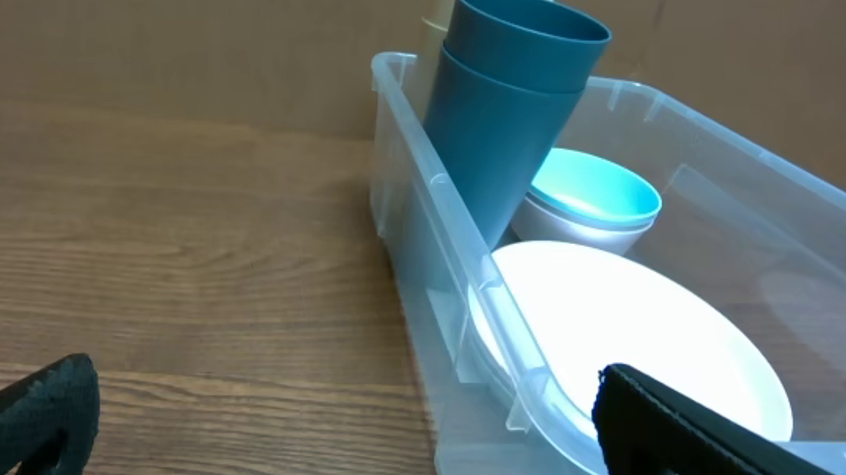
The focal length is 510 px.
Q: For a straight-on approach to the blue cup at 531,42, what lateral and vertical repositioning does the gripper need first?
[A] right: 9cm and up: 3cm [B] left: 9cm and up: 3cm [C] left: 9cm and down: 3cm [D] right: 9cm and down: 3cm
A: A
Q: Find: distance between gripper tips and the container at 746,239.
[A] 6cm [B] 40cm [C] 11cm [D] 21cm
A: B
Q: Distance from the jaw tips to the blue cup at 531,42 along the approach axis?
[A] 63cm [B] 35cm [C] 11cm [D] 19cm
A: D
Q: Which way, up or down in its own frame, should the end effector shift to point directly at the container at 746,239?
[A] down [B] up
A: A
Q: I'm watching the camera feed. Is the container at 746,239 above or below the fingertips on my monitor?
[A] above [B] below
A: A
